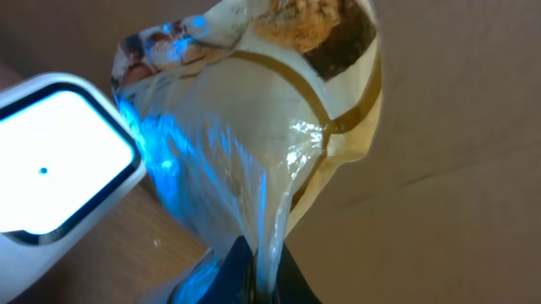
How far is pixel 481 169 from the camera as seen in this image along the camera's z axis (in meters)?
0.224

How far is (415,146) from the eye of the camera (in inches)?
8.81

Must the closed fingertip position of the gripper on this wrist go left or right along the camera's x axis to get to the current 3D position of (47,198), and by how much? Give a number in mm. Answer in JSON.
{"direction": "left", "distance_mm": 122}

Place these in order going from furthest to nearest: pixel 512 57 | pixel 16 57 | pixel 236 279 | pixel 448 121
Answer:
pixel 16 57 → pixel 448 121 → pixel 512 57 → pixel 236 279

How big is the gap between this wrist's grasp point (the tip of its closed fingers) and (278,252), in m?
0.017

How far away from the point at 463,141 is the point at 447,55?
7.3 cm

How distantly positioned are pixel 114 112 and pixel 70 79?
0.100 ft

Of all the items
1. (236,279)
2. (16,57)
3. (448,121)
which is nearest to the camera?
(236,279)

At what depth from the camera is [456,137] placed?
0.213m

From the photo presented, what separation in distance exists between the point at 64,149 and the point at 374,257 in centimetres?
30.4

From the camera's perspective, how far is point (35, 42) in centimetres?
23.5

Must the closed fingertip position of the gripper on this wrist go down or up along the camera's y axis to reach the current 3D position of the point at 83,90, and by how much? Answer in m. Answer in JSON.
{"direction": "up", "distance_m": 0.073}

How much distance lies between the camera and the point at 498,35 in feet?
0.565

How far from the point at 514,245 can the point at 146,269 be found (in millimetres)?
348

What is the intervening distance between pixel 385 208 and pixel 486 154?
0.094 meters

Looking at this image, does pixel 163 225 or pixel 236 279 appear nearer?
pixel 236 279

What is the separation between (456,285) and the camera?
1.002 feet

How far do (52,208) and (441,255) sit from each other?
13.35 inches

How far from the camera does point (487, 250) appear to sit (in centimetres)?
27.0

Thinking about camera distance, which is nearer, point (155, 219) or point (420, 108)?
point (420, 108)

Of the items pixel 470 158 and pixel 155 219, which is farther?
pixel 155 219

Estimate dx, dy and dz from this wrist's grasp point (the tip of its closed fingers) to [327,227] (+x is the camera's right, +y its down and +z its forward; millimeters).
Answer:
(64, 47, 198)

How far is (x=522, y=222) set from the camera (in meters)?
0.245

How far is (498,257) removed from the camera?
27.3 cm

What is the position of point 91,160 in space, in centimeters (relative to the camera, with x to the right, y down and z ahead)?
(-11.0, 0.6, 16.9)

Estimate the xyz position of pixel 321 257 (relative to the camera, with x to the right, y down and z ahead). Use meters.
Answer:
(0.063, 0.126, 0.320)

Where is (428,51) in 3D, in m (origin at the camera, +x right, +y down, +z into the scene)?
(0.109, -0.068, 0.185)
